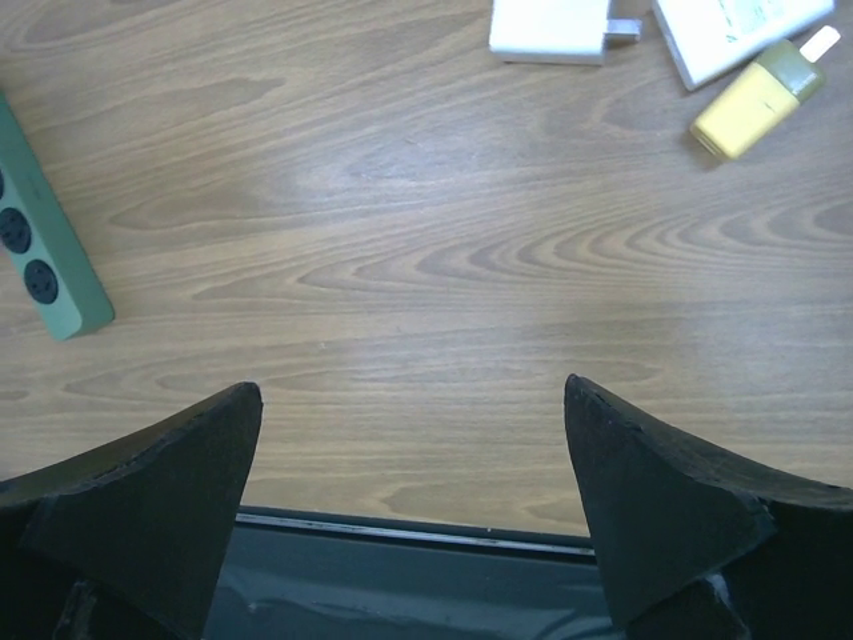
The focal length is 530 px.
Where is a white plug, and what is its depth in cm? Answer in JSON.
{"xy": [549, 30], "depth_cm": 25.4}
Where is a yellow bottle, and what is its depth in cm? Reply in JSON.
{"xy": [753, 100], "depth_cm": 22.3}
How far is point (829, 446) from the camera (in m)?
0.281
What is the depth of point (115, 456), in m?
0.091
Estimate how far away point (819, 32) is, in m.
0.223
